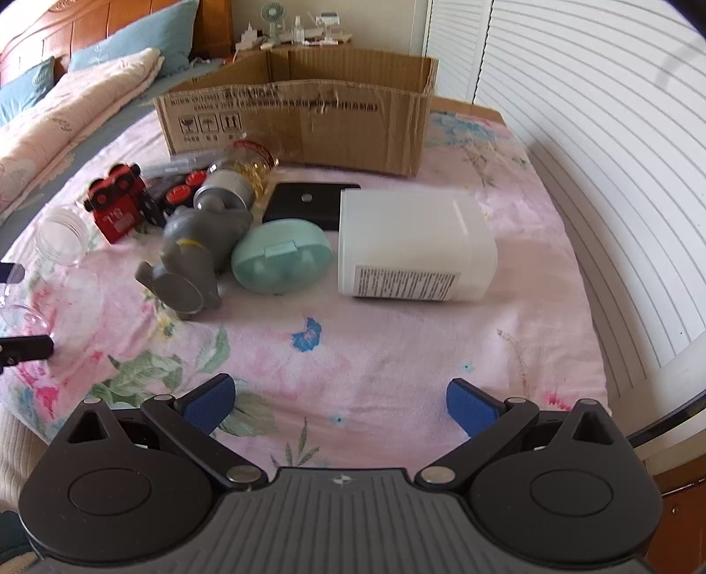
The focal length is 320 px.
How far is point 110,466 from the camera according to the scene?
0.160 ft

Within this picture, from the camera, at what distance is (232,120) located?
0.243 meters

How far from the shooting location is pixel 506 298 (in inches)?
7.23

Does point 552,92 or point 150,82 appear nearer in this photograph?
point 552,92

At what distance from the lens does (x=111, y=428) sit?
0.206 feet

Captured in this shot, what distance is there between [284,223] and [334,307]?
0.060 m

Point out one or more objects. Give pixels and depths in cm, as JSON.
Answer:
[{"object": "white translucent plastic tub", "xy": [415, 247], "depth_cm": 16.0}, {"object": "mint-green oval case", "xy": [282, 258], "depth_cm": 17.7}]

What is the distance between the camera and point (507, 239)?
21.4 cm

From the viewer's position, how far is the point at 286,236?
0.185 meters

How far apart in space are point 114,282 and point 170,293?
7.9 cm

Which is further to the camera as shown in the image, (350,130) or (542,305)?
(350,130)

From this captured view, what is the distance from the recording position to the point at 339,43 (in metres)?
1.017

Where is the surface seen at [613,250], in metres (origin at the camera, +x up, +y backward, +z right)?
(0.065, -0.298, 0.334)

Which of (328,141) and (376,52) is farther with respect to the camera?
(376,52)

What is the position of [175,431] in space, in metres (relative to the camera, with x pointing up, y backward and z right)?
(-0.031, -0.069, -0.041)

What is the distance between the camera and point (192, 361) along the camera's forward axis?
16.0 centimetres

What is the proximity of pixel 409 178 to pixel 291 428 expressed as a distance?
0.715 feet

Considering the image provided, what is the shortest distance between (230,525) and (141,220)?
0.854ft
